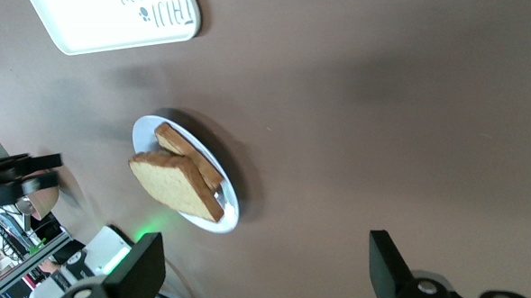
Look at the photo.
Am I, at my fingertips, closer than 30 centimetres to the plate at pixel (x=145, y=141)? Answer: No.
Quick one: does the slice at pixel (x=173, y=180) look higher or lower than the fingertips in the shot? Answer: In the shot, the slice at pixel (x=173, y=180) appears higher than the fingertips.
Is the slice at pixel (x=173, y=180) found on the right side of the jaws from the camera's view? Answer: No.
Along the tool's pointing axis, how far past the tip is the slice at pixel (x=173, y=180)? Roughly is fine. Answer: Looks like 12 inches.
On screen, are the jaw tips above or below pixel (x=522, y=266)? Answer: In the shot, the jaw tips are above pixel (x=522, y=266).
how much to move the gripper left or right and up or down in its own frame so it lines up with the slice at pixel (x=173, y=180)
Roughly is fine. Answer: Move 6 inches to the left and 3 inches down.
